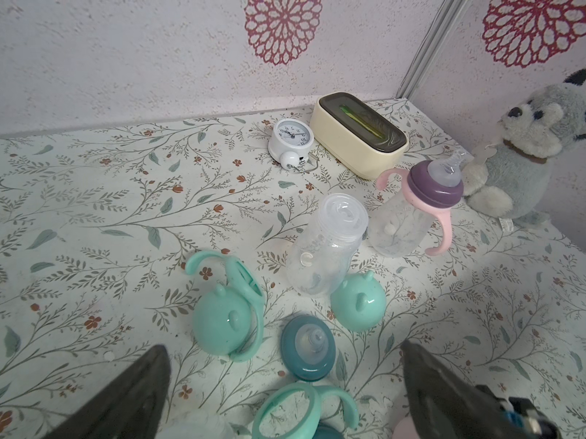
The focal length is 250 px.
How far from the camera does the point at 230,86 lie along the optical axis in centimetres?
52.4

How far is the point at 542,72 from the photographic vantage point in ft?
1.76

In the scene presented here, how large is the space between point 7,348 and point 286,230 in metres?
0.33

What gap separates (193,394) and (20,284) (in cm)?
22.9

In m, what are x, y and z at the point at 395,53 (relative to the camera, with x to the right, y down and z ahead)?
(0.276, -0.424, 0.662)

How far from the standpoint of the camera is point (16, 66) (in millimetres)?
357

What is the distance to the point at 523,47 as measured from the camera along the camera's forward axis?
0.55 m

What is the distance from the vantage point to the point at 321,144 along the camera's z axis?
52.2 centimetres

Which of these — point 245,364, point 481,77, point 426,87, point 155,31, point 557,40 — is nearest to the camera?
point 245,364

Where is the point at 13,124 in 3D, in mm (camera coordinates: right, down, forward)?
(-467, -149, 404)

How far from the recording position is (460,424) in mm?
67

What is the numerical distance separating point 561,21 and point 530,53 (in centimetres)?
6.0

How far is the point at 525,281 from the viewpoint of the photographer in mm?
429

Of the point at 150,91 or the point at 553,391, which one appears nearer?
the point at 553,391

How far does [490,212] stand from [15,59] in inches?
33.27

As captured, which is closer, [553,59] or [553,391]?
[553,391]

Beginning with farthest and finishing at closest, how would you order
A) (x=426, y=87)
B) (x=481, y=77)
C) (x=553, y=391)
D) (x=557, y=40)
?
1. (x=426, y=87)
2. (x=481, y=77)
3. (x=557, y=40)
4. (x=553, y=391)

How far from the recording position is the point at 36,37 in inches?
13.63

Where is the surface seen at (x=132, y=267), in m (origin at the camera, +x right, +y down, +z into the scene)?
(-0.203, 0.057, 0.310)

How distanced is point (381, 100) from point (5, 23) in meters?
0.75

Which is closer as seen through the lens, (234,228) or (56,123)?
(234,228)

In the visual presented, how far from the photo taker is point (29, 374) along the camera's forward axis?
9.28 inches

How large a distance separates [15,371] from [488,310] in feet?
1.93
